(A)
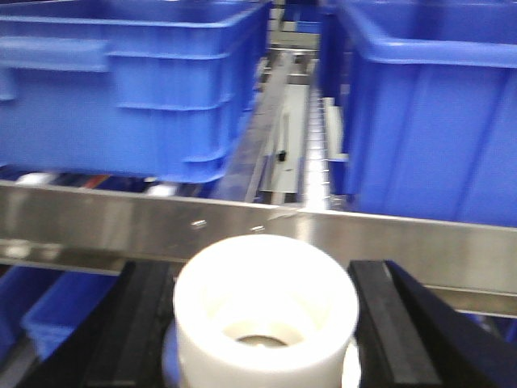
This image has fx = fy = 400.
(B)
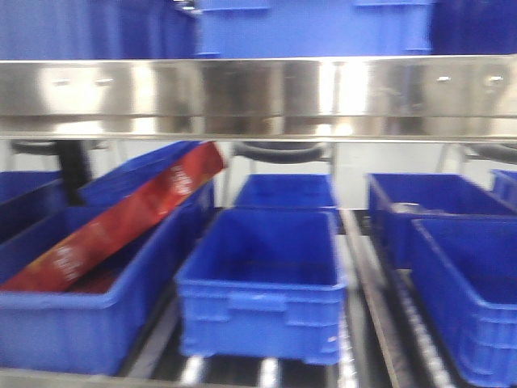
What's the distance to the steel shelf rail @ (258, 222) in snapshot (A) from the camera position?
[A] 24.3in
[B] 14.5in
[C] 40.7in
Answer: B
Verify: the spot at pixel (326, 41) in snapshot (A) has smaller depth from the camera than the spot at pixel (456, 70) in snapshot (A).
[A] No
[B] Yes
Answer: A
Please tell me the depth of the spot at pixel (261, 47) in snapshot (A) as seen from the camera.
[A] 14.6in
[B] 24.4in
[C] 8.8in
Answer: B
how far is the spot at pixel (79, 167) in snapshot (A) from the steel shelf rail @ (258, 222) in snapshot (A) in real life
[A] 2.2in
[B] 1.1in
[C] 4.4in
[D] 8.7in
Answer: D
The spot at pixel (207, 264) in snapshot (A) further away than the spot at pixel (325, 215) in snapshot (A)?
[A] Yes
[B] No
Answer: B
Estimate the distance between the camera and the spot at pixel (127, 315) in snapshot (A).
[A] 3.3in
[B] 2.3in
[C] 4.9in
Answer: A
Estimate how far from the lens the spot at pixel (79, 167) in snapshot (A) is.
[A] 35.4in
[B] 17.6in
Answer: B
